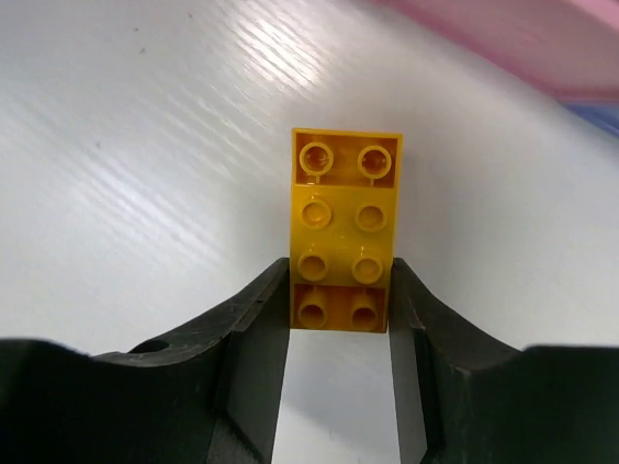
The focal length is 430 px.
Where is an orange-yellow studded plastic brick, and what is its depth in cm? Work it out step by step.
Pixel: (345, 171)
Endpoints: (337, 329), (347, 131)
Span in pixels = sqrt((347 - 337)^2 + (329 - 131)^2) = 198 px
Physical span ≈ 5.8 cm
Depth = focal length * physical span / span in pixels = 430 * 5.8 / 198 = 12.6 cm
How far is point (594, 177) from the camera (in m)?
0.167
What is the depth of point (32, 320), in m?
0.168
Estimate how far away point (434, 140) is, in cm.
16.0
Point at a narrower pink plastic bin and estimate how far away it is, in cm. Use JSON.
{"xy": [606, 30], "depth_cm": 8.4}
